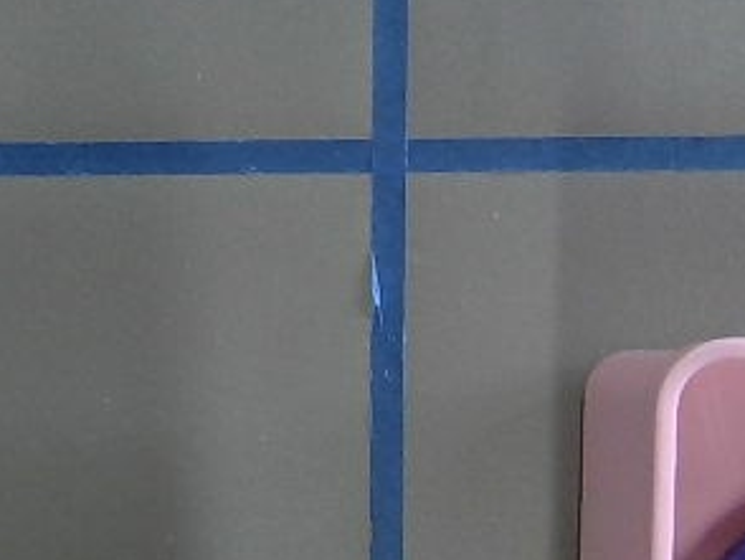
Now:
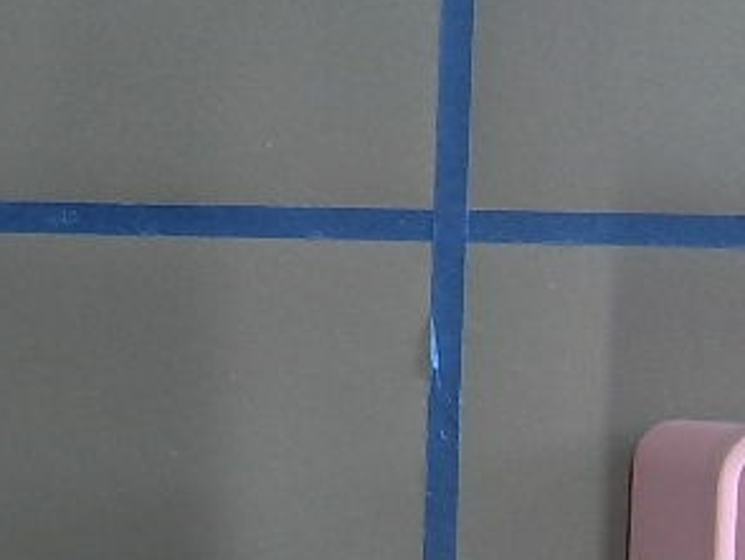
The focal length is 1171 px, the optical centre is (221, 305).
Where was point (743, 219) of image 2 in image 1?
[694, 140]
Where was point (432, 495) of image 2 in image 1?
[377, 437]
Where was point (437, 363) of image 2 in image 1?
[379, 300]
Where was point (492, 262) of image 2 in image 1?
[433, 192]
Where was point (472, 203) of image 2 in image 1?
[411, 132]
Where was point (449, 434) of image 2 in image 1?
[394, 373]
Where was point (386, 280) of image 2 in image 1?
[325, 214]
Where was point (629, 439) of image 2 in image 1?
[580, 374]
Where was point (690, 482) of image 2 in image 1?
[633, 410]
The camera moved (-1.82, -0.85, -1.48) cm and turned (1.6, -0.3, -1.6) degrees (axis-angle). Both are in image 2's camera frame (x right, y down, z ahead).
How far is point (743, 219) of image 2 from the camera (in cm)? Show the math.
In image 1: (694, 140)
Lens distortion: small
Without the rotation = (694, 140) rotated by (-1.6, 0.3, 1.6) degrees = (703, 186)
Shift in x = 703 - 743 = -40 px
Pixels from centre = 703 - 221 = 482 px
Depth = (focal length * move right - pixels from centre * move ahead) / shift = (1171 * (-1.82) - 482 * (-1.48)) / (-40) = (-2131.22 - (-713.36)) / (-40) = -1417.86 / (-40) = 35.4 cm
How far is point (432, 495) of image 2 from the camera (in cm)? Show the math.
In image 1: (377, 437)
Lens distortion: small
Without the rotation = (377, 437) rotated by (-1.6, 0.3, 1.6) degrees = (380, 475)
Shift in x = 380 - 432 = -52 px
Pixels from centre = 380 - 221 = 159 px
Depth = (focal length * move right - pixels from centre * move ahead) / shift = (1171 * (-1.82) - 159 * (-1.48)) / (-52) = (-2131.22 - (-235.32)) / (-52) = -1895.9 / (-52) = 36.5 cm
